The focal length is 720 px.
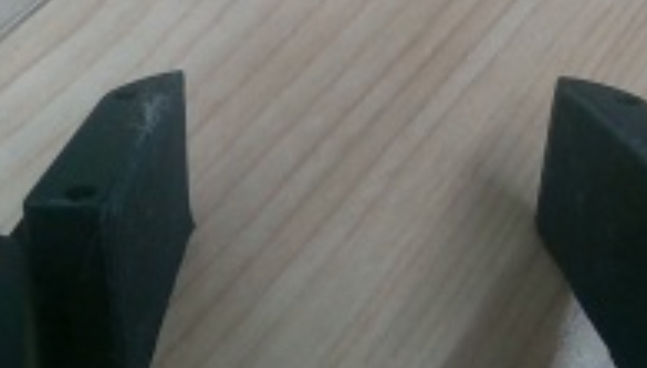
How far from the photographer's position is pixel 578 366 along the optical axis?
10.2 cm

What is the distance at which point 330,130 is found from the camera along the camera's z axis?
115mm

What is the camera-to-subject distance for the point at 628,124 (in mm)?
81

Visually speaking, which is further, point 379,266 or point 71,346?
point 379,266

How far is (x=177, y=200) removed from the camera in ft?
0.293

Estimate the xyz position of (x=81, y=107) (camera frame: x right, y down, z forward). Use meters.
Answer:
(-0.039, -0.012, 0.115)

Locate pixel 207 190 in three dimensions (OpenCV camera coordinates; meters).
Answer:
(-0.018, 0.001, 0.110)

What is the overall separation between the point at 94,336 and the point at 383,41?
72 mm

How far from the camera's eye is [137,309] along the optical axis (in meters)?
0.075

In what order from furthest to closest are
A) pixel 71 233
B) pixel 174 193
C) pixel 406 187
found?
pixel 406 187
pixel 174 193
pixel 71 233

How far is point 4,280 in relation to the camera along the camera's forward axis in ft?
0.206

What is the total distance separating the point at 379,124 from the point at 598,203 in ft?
0.134

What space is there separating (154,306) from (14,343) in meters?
0.026

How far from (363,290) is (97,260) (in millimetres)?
47

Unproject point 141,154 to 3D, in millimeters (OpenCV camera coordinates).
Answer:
(-19, -3, 75)

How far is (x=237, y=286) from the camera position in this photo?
0.105m

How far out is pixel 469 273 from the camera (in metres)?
0.107

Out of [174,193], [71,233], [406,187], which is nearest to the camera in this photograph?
[71,233]

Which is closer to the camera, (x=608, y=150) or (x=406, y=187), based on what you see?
(x=608, y=150)

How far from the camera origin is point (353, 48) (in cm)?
12.1

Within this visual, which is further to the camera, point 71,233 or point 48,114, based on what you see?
point 48,114

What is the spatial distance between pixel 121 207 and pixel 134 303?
0.037ft
